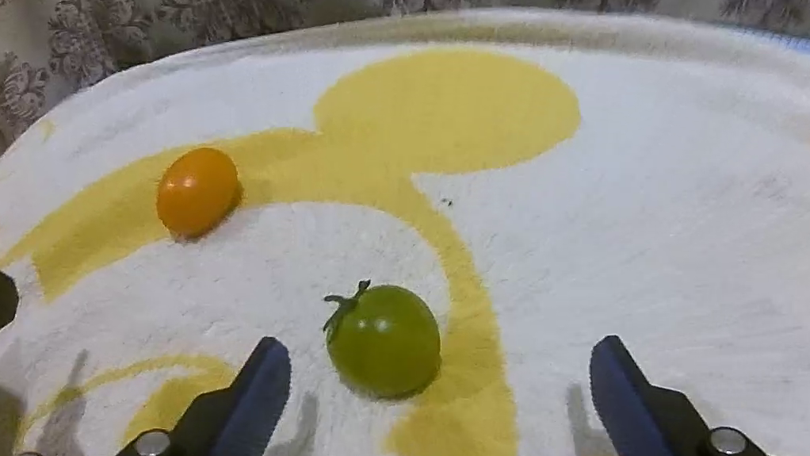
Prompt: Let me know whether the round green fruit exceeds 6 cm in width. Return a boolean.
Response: false

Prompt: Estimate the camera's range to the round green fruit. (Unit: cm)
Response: 13.5 cm

